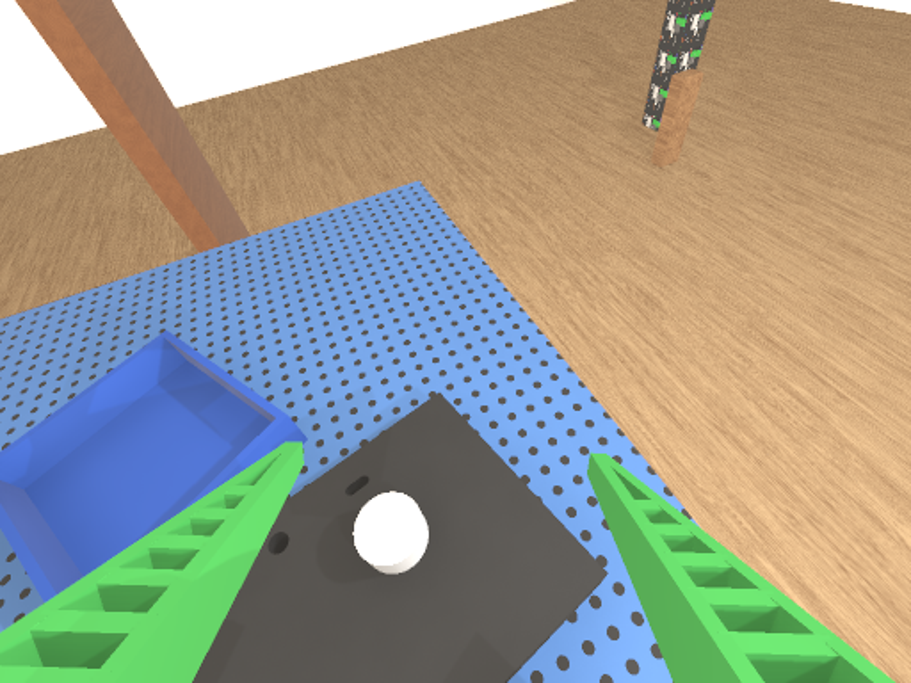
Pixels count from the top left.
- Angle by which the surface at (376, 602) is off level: 0 degrees
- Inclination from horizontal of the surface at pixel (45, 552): 90 degrees
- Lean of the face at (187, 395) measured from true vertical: 90 degrees
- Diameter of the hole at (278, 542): 0.4 inches
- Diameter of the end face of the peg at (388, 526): 1.4 inches
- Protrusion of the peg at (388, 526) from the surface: 0.7 inches
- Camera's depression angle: 49 degrees
